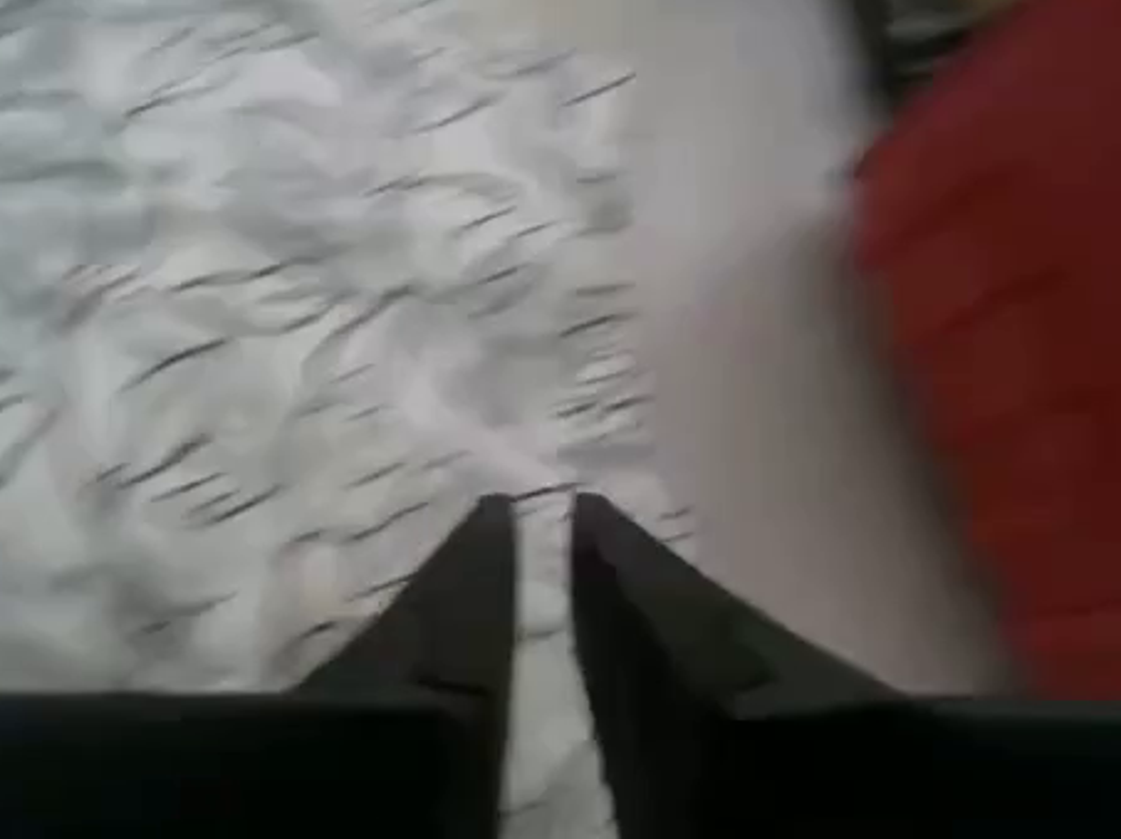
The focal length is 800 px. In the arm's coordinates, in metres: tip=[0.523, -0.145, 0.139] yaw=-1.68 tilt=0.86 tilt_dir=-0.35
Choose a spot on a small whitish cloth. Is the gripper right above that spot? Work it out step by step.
Small whitish cloth: pixel (147, 290)
Going straight down, the gripper lands at: (388, 656)
Gap right in the image ≈ -0.074 m
Gap up in the image ≈ 0.096 m
Image right, in the arm's axes = (cos(yaw), sin(yaw)) = (cos(-1.68), sin(-1.68)) = (-0.109, -0.994)
Image up, in the arm's axes = (-sin(yaw), cos(yaw)) = (0.994, -0.109)
Move = gap right × image right + gap up × image up = -0.074 × (-0.109, -0.994) + 0.096 × (0.994, -0.109) = (0.103, 0.063) m
New position = tip + move = (0.523, -0.145) + (0.103, 0.063) = (0.626, -0.082) m
Distance to move = √(0.103² + 0.063²) = 0.121 m
Lined up (within 0.02 m)? 0.121 ≥ 0.02, so no
